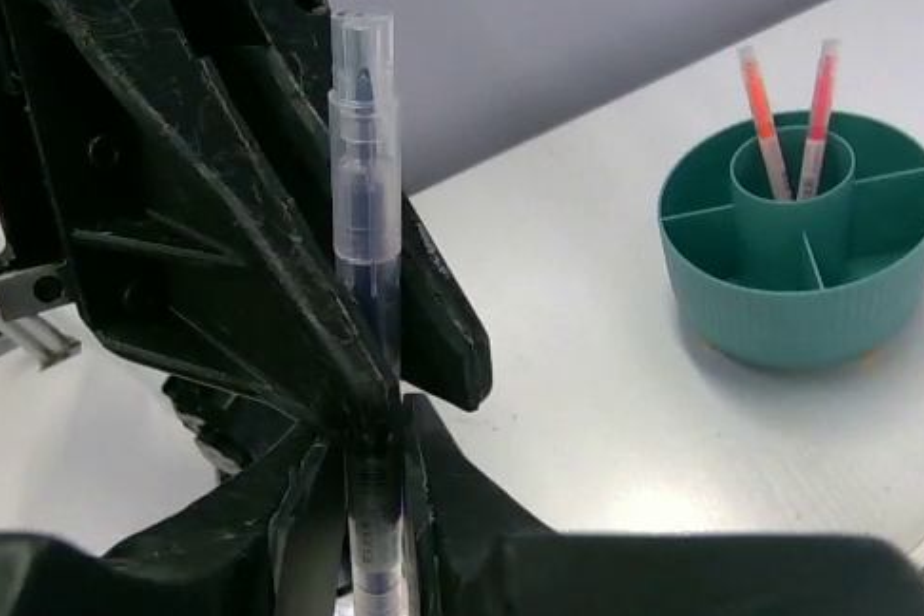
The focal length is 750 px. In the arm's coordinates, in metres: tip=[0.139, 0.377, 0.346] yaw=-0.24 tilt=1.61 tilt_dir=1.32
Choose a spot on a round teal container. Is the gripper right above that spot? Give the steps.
Round teal container: at (807, 295)
Spot straight below the gripper: (373, 409)
Error right in the image: about 0.142 m
Error up in the image: about 0.185 m
Image right, in the arm's axes = (cos(yaw), sin(yaw)) = (cos(-0.24), sin(-0.24)) = (0.971, -0.238)
Image up, in the arm's axes = (-sin(yaw), cos(yaw)) = (0.238, 0.971)
Move = error right * image right + error up * image up = 0.142 * (0.971, -0.238) + 0.185 * (0.238, 0.971) = (0.182, 0.146) m
New position = tip + move = (0.139, 0.377) + (0.182, 0.146) = (0.321, 0.523) m
Distance to move = sqrt(0.182^2 + 0.146^2) = 0.233 m
Lined up (within 0.02 m)? 0.233 >= 0.02, so no
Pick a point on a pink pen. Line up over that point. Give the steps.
Pink pen: at (824, 96)
Spot straight below the gripper: (373, 409)
Error right in the image: about 0.182 m
Error up in the image: about 0.276 m
Image right, in the arm's axes = (cos(yaw), sin(yaw)) = (cos(-0.24), sin(-0.24)) = (0.971, -0.238)
Image up, in the arm's axes = (-sin(yaw), cos(yaw)) = (0.238, 0.971)
Move = error right * image right + error up * image up = 0.182 * (0.971, -0.238) + 0.276 * (0.238, 0.971) = (0.242, 0.225) m
New position = tip + move = (0.139, 0.377) + (0.242, 0.225) = (0.381, 0.602) m
Distance to move = sqrt(0.242^2 + 0.225^2) = 0.330 m
Lined up already (within 0.02 m)? 0.330 >= 0.02, so no
